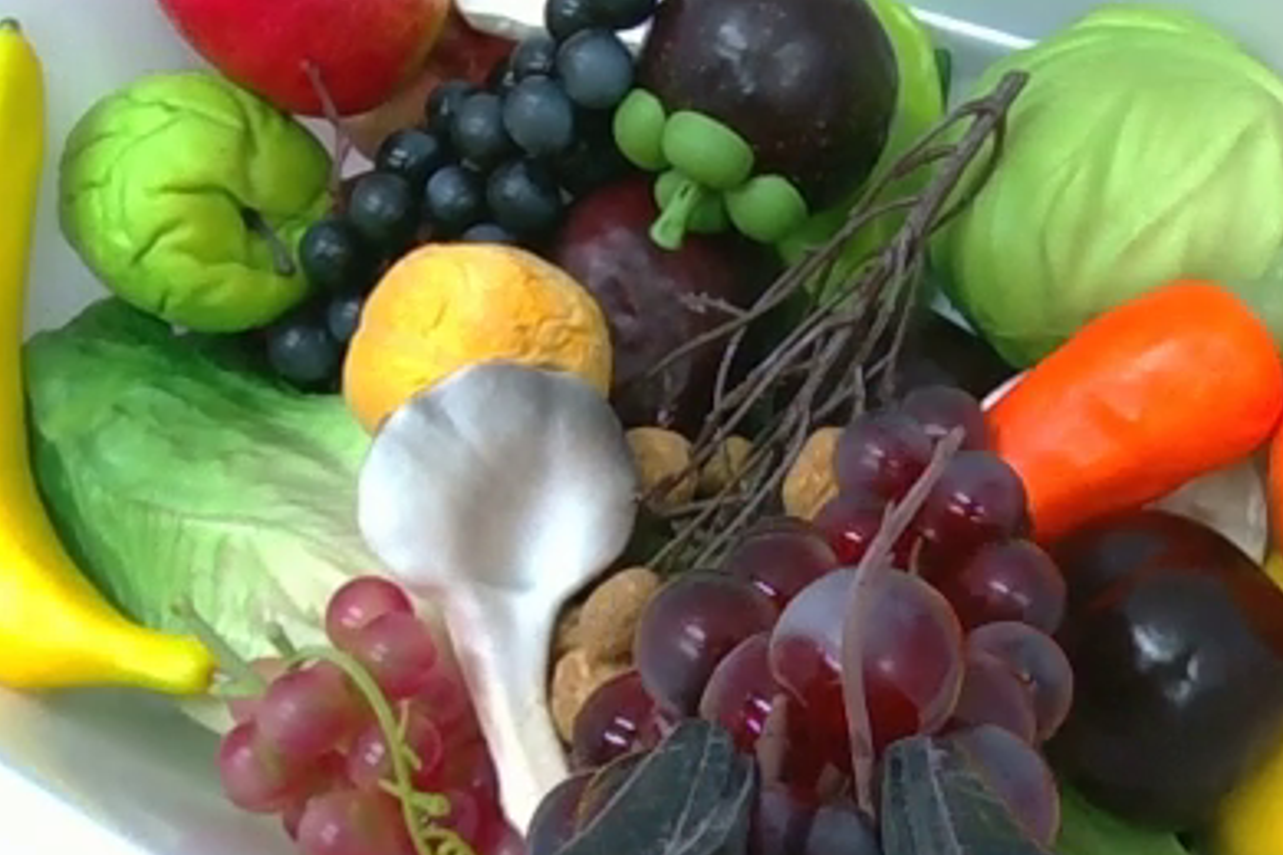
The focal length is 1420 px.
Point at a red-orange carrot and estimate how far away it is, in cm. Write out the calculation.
Pixel: (1146, 402)
Endpoints: (1098, 316), (1179, 485)
Span in pixels = √((1179 − 1098)² + (485 − 316)²) = 187 px
Real span ≈ 4.0 cm
Distance from the camera = focal length × real span / span in pixels = 1420 × 4.0 / 187 = 30.4 cm
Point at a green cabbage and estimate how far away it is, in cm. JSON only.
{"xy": [1166, 156], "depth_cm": 31.1}
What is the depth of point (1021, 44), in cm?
38.6
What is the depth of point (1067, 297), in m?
0.322
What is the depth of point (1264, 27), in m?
0.344
